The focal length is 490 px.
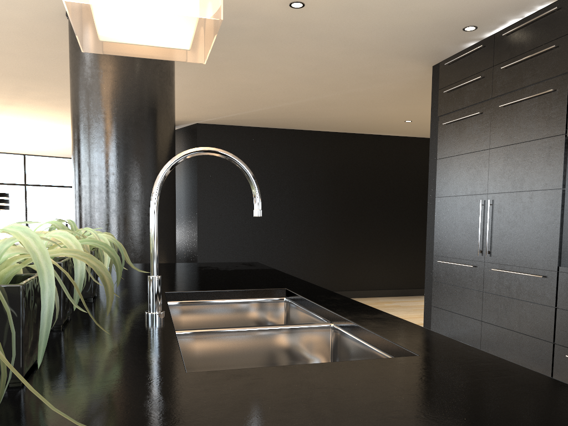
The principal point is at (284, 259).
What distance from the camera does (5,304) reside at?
527mm

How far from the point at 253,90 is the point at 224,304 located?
4256mm

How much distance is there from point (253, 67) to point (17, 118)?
445 centimetres

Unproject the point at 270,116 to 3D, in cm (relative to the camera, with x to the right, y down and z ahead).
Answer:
(-18, -199, 679)

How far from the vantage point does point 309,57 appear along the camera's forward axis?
431 centimetres

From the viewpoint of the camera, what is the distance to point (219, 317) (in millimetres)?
1691

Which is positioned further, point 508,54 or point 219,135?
point 219,135

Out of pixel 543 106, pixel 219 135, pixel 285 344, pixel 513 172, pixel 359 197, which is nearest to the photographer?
pixel 285 344

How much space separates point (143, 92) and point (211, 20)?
5.47 ft

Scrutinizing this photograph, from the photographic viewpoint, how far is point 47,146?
10.0 meters

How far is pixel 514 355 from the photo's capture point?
3522mm

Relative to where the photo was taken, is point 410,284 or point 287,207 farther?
point 410,284

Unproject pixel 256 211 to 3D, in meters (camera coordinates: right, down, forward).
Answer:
(-0.07, -0.12, 1.23)

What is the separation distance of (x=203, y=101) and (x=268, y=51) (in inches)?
78.7

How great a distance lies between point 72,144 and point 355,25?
7.25 feet

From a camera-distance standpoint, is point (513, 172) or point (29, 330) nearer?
point (29, 330)

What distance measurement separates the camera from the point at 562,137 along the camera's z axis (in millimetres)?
3097

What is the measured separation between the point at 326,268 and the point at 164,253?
4578 mm

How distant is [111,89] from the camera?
3.39 meters

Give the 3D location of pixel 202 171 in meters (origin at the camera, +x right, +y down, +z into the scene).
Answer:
(-1.23, -1.34, 7.40)

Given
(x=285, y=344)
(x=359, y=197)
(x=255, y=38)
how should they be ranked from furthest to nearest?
(x=359, y=197) > (x=255, y=38) > (x=285, y=344)

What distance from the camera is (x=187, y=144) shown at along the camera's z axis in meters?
7.60

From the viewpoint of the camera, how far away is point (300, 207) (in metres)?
7.88
